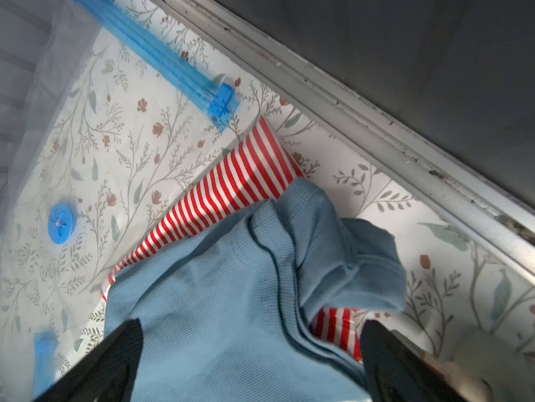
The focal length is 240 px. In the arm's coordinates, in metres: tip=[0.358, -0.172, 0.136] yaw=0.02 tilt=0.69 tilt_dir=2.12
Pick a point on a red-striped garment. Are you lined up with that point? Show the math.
Red-striped garment: at (240, 177)
Going straight down, the gripper lands at: (297, 290)
Gap right in the image ≈ -0.053 m
Gap up in the image ≈ 0.078 m
Image right, in the arm's axes = (cos(yaw), sin(yaw)) = (cos(0.02), sin(0.02)) = (1.000, 0.020)
Image up, in the arm's axes = (-sin(yaw), cos(yaw)) = (-0.020, 1.000)
Move = gap right × image right + gap up × image up = -0.053 × (1.000, 0.020) + 0.078 × (-0.020, 1.000) = (-0.055, 0.077) m
Target = tip + move = (0.358, -0.172) + (-0.055, 0.077) = (0.303, -0.095) m
Length of the move = √((-0.055)² + 0.077²) = 0.095 m
Lined up (within 0.02 m)? 0.095 ≥ 0.02, so no
